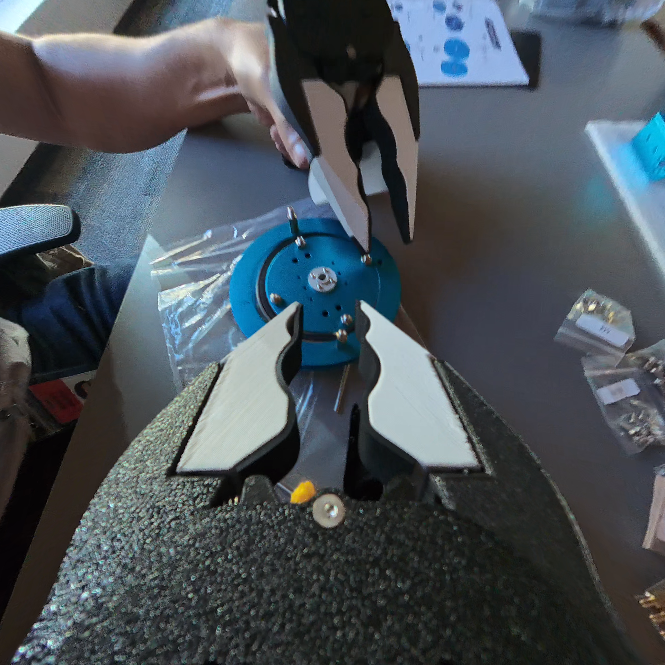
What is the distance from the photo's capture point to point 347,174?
17.3cm

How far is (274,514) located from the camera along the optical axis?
51 mm

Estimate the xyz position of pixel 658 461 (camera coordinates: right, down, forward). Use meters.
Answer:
(0.207, 0.082, 0.177)

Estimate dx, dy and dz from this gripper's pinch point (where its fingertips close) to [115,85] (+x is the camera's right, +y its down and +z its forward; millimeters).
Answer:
(-199, -213, 105)

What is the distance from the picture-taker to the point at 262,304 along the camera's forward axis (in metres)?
0.19

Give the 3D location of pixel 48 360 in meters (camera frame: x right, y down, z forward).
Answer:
(-0.369, 0.037, 0.362)

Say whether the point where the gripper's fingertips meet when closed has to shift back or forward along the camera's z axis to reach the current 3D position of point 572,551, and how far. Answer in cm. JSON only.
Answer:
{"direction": "back", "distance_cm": 10.3}

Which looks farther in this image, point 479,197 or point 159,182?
point 159,182

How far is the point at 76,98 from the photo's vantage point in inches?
10.42

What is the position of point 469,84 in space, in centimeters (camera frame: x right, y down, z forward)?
(16.4, -29.7, 33.4)

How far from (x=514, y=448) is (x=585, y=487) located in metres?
0.17

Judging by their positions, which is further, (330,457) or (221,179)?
(221,179)

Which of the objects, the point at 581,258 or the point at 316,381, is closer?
the point at 316,381

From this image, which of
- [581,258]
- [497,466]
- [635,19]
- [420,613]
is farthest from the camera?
[635,19]

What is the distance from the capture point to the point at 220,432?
0.07 m

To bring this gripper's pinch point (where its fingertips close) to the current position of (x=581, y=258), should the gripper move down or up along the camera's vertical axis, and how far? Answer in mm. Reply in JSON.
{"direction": "up", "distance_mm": 48}

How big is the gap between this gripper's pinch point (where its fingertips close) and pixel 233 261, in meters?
0.12

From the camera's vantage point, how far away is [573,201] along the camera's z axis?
0.26 metres

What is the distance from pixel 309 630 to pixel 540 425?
20.5cm

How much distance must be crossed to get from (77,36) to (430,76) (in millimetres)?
364

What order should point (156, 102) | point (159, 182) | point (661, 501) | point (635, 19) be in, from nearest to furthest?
point (661, 501) < point (156, 102) < point (635, 19) < point (159, 182)

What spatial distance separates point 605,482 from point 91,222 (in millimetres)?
1690

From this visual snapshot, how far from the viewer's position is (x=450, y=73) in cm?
34.0

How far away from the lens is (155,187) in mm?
1289

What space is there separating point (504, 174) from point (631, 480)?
0.27 meters

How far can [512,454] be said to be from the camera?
0.214ft

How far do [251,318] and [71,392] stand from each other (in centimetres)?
29.9
